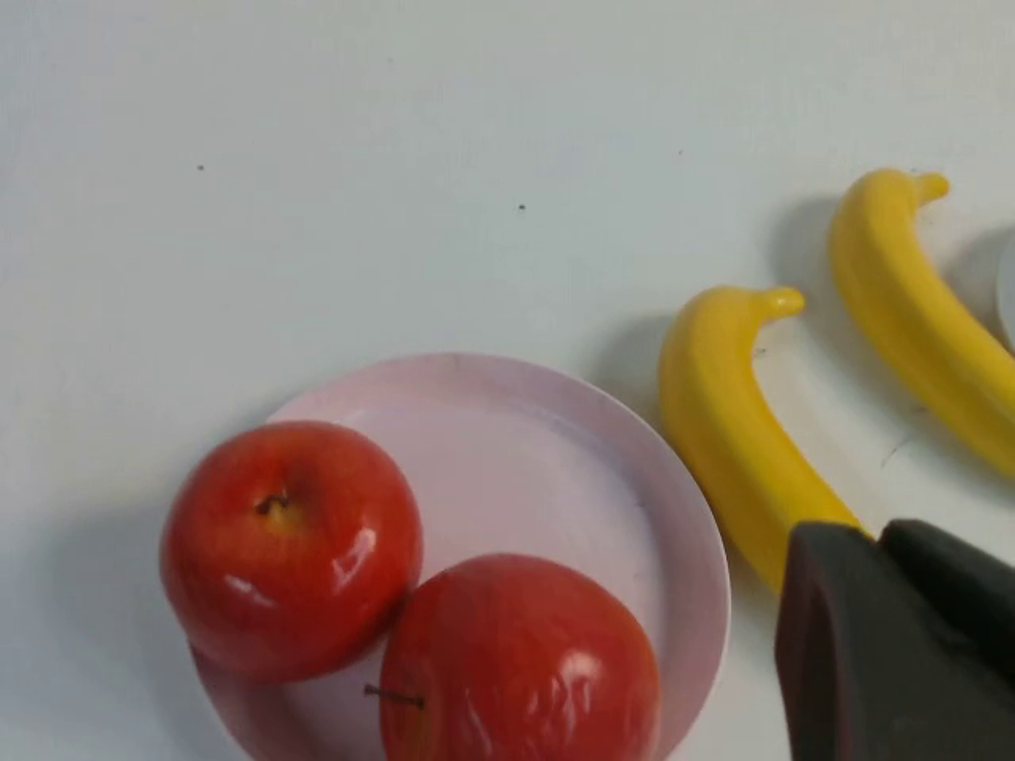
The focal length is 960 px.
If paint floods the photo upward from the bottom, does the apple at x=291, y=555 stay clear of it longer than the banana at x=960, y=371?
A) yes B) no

B) no

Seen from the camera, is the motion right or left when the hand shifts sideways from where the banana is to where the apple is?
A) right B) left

B) left

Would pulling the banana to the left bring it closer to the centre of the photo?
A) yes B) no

A) yes

